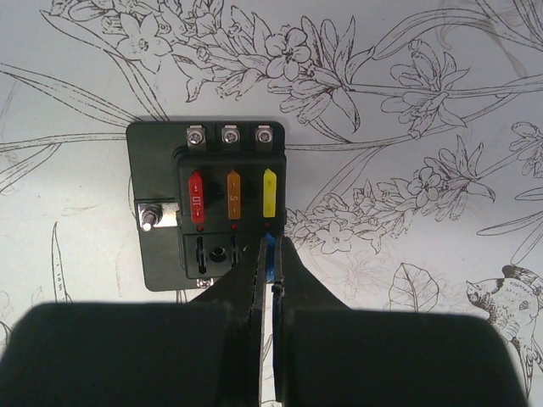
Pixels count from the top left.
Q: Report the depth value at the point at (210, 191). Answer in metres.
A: 0.150
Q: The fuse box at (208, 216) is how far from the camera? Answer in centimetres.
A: 15.4
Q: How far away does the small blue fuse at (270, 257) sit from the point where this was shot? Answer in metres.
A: 0.119
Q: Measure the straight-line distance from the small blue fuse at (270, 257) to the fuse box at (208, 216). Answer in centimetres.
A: 4.8
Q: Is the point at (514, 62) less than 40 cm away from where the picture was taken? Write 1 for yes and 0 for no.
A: 1
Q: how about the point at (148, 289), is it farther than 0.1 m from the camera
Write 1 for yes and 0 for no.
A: 1
